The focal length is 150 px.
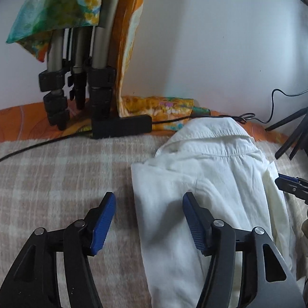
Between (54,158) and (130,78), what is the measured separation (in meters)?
0.152

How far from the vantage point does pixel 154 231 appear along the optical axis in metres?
0.100

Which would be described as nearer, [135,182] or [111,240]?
[111,240]

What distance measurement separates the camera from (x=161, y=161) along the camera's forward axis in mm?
138

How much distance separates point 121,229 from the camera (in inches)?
3.89

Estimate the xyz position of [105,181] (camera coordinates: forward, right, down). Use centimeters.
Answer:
(11.8, -4.1, 2.3)

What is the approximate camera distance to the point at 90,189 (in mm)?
110

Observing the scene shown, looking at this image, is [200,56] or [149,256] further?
[200,56]

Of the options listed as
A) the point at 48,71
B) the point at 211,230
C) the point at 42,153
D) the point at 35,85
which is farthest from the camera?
the point at 35,85

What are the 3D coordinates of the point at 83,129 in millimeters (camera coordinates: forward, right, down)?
(142, -75, -26)

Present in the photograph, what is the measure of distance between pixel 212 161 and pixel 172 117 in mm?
72

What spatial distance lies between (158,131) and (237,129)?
105mm

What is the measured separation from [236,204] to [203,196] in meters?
0.044

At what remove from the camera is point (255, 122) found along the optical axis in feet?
0.950

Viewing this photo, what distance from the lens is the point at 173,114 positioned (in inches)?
6.95

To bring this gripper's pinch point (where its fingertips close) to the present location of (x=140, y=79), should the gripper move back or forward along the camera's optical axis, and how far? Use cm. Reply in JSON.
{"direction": "forward", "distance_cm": 7.0}

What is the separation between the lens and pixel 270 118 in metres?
0.329

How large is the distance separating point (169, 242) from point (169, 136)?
0.112m

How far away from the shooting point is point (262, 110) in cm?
30.7

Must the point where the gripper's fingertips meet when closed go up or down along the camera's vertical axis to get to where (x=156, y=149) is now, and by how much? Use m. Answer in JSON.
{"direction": "up", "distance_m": 0.043}

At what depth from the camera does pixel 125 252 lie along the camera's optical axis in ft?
0.292

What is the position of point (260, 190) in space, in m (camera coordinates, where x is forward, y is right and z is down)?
(0.140, 0.130, 0.044)

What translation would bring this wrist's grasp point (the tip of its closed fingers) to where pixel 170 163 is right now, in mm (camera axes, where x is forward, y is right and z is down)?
(9, 19, -29)

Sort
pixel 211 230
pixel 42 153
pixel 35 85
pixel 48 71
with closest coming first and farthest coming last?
1. pixel 211 230
2. pixel 48 71
3. pixel 42 153
4. pixel 35 85

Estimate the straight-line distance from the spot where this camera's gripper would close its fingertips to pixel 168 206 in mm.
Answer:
23

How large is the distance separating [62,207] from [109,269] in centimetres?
6.1
